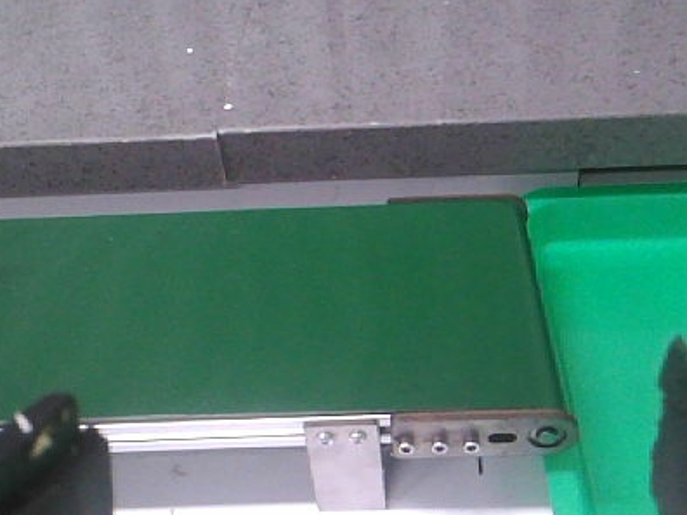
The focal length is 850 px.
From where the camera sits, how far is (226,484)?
44.7cm

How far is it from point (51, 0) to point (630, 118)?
0.459 metres

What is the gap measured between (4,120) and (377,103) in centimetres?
23.8

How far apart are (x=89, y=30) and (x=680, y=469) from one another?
0.613 m

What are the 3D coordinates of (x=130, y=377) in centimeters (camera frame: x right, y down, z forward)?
(-10.1, 5.6, 41.1)

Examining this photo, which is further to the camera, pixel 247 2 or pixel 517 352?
pixel 247 2

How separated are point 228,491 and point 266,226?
14.3cm

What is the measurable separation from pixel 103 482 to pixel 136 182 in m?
0.440

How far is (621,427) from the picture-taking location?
452 mm

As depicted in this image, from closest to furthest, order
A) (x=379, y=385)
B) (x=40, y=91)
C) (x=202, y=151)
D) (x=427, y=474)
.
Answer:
(x=379, y=385) < (x=427, y=474) < (x=202, y=151) < (x=40, y=91)

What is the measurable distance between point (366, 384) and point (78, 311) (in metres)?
0.159

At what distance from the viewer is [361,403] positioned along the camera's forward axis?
0.389 meters

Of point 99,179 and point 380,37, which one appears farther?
point 380,37

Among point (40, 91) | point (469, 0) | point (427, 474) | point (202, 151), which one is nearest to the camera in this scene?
point (427, 474)

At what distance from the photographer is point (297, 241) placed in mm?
473

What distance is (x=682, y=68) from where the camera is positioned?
536 millimetres

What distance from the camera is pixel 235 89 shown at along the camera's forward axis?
1.824ft

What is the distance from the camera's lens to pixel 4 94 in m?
0.572

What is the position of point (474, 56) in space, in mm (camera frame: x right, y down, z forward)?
(88, -135, 567)

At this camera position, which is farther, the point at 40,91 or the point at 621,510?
the point at 40,91

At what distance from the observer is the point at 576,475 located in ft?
1.308

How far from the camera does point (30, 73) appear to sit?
0.593 metres

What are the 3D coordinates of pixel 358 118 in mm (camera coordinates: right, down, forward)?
(9, -85, 520)
